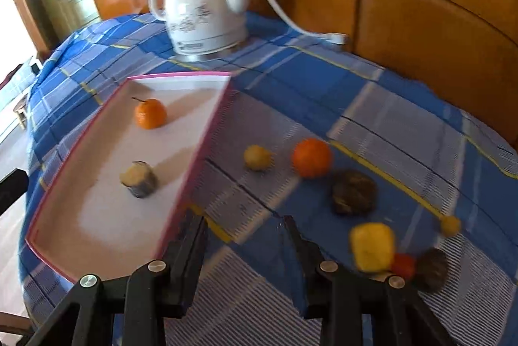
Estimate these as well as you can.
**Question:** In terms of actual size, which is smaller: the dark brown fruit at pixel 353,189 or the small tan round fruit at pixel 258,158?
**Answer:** The small tan round fruit

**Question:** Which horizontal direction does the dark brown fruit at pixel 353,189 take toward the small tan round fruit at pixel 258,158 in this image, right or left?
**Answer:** Left

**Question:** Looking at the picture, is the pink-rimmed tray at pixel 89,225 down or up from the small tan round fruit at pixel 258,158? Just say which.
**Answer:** Down

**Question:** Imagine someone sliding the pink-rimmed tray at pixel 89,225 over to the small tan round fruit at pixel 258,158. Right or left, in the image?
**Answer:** Right

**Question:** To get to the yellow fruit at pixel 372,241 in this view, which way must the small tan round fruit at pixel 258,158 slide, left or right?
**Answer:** Right

